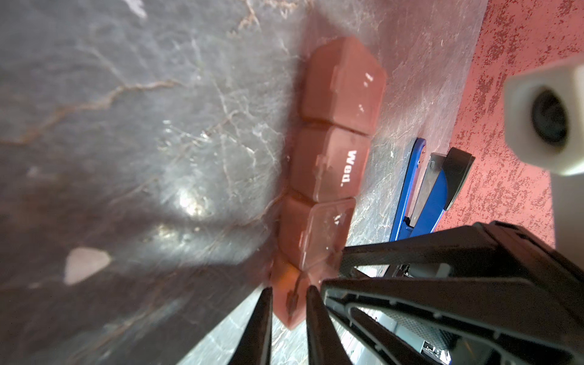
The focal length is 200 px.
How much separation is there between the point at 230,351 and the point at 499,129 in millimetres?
650

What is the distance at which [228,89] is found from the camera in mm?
67

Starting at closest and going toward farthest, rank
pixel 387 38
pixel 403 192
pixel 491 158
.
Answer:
pixel 387 38
pixel 403 192
pixel 491 158

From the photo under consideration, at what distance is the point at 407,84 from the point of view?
0.603 feet

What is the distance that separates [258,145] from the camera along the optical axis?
8.1 cm

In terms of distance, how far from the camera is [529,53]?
39.5 cm

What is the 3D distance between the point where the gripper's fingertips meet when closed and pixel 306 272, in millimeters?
15

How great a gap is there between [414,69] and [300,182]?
0.576 ft

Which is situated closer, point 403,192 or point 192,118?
point 192,118

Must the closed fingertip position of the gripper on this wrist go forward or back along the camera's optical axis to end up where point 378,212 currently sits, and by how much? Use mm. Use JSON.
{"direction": "forward", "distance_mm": 126}

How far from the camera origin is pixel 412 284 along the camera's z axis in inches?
3.38

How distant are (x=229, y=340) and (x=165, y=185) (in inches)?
3.15

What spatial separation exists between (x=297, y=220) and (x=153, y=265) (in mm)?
53

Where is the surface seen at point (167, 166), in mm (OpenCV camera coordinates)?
(-35, -4, 59)

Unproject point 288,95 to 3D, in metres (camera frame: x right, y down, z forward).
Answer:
(0.000, -0.033, 0.086)

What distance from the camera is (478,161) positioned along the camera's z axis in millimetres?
511

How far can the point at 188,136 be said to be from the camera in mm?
61

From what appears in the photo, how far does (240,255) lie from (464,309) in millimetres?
86

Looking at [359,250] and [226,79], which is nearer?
[226,79]

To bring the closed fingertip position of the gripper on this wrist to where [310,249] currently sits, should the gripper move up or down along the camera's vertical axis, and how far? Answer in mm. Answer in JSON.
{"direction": "up", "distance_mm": 23}

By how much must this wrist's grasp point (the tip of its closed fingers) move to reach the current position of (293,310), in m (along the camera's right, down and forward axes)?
(0.002, 0.005, 0.001)

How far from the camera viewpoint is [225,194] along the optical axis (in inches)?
2.99

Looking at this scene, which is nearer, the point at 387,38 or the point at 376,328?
the point at 376,328

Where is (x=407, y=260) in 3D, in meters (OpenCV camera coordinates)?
(0.062, 0.039, 0.108)

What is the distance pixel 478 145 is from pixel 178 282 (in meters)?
0.668

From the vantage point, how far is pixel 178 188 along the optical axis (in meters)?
0.063

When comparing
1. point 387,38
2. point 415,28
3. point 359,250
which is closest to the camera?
point 359,250
